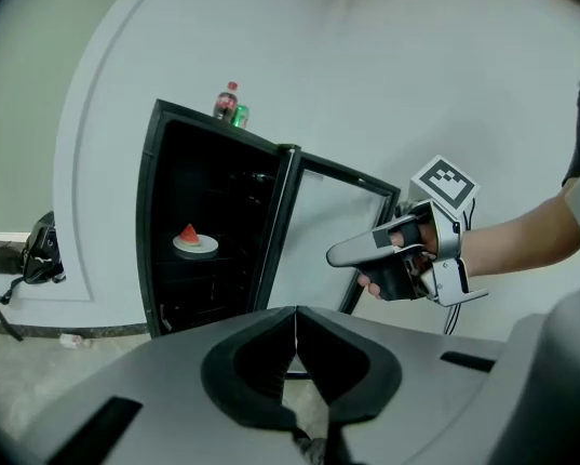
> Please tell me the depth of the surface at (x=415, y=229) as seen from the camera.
It's roughly 161 millimeters from the lens.
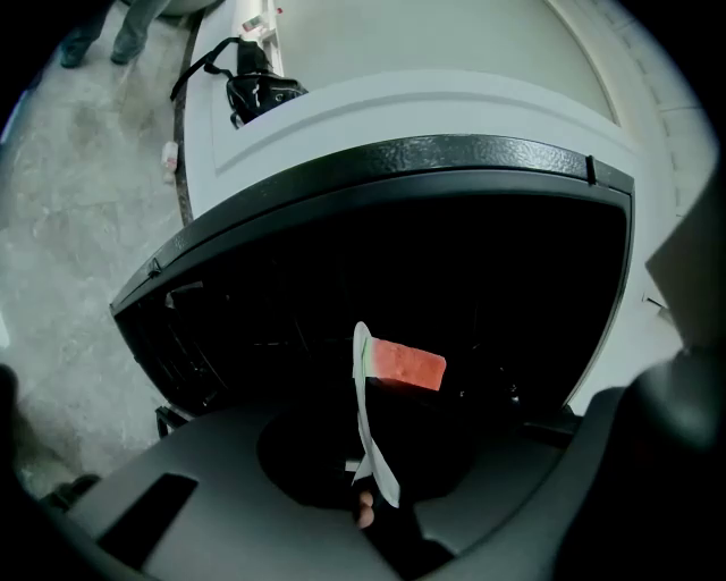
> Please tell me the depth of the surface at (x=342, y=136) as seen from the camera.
It's roughly 312 millimeters from the lens.
